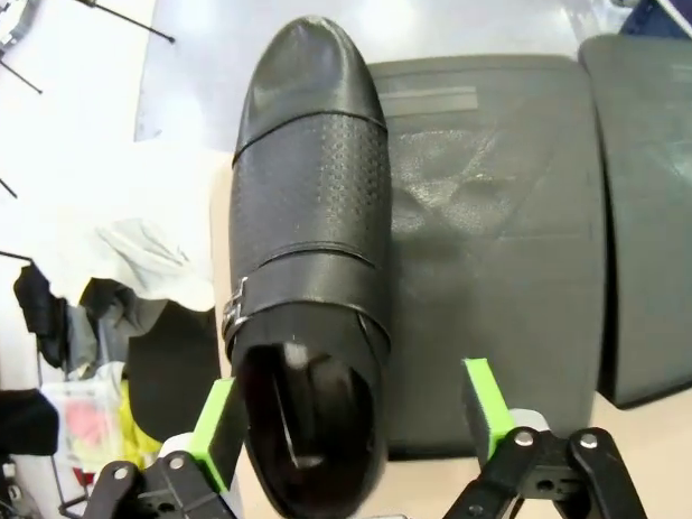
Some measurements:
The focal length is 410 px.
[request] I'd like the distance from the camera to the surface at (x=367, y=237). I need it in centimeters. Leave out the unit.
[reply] 17.4
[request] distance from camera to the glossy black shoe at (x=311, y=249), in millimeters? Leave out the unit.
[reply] 165
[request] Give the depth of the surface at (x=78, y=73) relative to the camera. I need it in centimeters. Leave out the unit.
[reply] 166.5
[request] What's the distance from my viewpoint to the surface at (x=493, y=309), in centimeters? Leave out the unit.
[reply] 22.8
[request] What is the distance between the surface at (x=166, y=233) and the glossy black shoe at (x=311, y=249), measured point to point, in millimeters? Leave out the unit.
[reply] 540
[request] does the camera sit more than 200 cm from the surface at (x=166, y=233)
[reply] no
